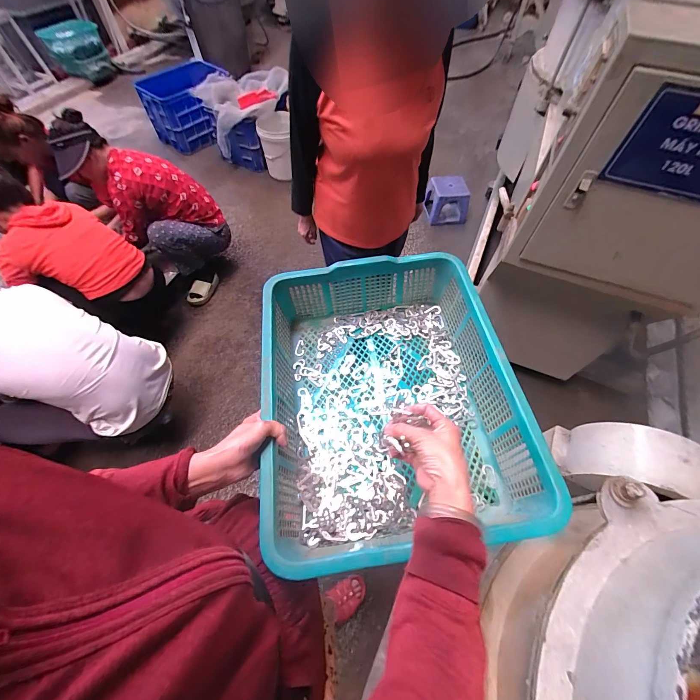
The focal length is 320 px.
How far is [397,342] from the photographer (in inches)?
25.37

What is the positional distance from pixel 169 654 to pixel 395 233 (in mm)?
1052

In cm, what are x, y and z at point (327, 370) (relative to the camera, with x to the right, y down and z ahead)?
(-4.3, 4.1, 62.4)

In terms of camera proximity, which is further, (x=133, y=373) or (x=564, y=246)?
(x=133, y=373)

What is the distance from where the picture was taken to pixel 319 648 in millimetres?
394

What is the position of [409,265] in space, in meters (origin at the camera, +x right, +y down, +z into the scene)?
(0.116, -0.164, 0.615)

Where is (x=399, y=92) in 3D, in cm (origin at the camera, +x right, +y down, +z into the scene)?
(11.7, -60.8, 75.2)

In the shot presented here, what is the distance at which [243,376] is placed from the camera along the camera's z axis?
1.586 m

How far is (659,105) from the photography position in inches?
23.06

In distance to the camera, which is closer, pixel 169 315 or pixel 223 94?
pixel 169 315

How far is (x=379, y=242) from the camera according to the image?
3.516ft

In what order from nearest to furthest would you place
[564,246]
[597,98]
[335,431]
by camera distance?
[335,431], [597,98], [564,246]

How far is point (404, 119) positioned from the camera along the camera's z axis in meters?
0.767

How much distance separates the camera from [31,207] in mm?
1150

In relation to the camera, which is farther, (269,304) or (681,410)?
(681,410)

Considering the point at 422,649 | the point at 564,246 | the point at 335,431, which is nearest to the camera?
the point at 422,649

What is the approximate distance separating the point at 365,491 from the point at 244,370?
122.9 cm

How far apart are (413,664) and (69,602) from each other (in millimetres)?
230

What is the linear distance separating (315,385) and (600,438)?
60.8 centimetres

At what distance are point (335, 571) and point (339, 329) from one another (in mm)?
426

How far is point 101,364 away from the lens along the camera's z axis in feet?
3.380

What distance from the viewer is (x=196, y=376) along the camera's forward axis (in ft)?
5.223

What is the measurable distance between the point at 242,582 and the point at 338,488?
0.839 feet
